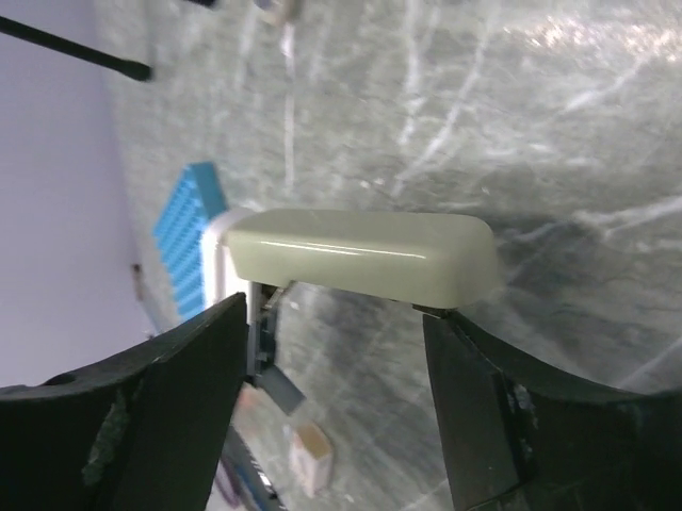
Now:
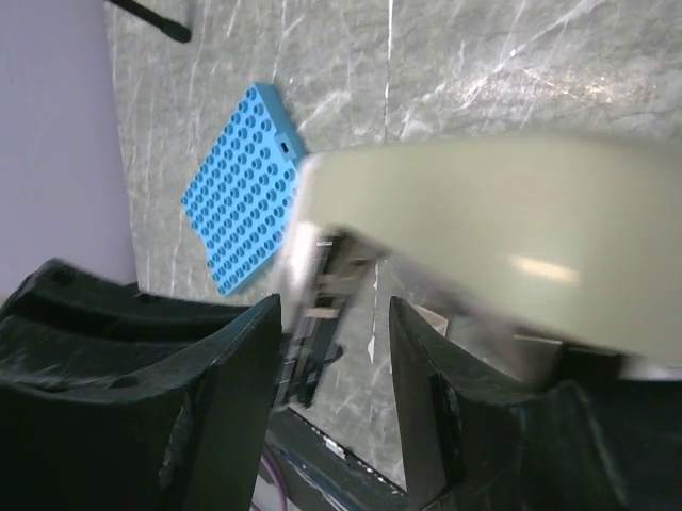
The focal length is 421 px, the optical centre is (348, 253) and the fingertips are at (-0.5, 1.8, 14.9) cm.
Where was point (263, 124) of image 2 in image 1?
[198, 209]
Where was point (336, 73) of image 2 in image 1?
[252, 184]
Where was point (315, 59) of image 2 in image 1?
[238, 159]
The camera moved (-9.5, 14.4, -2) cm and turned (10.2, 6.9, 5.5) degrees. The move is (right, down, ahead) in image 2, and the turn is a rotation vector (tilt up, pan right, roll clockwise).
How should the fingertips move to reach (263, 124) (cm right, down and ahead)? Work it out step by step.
Match in image 1: (198, 209)
Lens distortion: small
Without the rotation = (198, 209) rotated by (-10.2, -6.9, -5.5) degrees = (138, 302)
Disparity in y = 302 - 124 = 178 px
Pixels from centre = 302 - 253 = 49 px
Depth = (focal length * move down - pixels from centre * move ahead) / disparity = (421 * 14.4 - 49 * (-2)) / 178 = (6062.4 - (-98)) / 178 = 6160.4 / 178 = 34.6 cm
Right of the camera = (x - centre x) * depth / focal length = (263 - 348) * 34.6 / 421 = -7.0 cm
Down from the camera = (y - centre y) * depth / focal length = (124 - 253) * 34.6 / 421 = -10.6 cm
Offset = (right, down, depth) - fingertips = (-7.0, -10.6, 34.6) - (-0.5, 1.8, 14.9) = (-6.5, -12.4, 19.7) cm
Between the fingers? no
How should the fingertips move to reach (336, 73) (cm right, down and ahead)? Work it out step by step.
Match in image 1: (252, 184)
Lens distortion: small
Without the rotation = (252, 184) rotated by (-10.2, -6.9, -5.5) degrees = (195, 271)
Disparity in y = 271 - 73 = 198 px
Pixels from centre = 271 - 253 = 18 px
Depth = (focal length * move down - pixels from centre * move ahead) / disparity = (421 * 14.4 - 18 * (-2)) / 198 = (6062.4 - (-36)) / 198 = 6098.4 / 198 = 30.8 cm
Right of the camera = (x - centre x) * depth / focal length = (336 - 348) * 30.8 / 421 = -0.9 cm
Down from the camera = (y - centre y) * depth / focal length = (73 - 253) * 30.8 / 421 = -13.2 cm
Offset = (right, down, depth) - fingertips = (-0.9, -13.2, 30.8) - (-0.5, 1.8, 14.9) = (-0.4, -15.0, 15.9) cm
Between the fingers? no
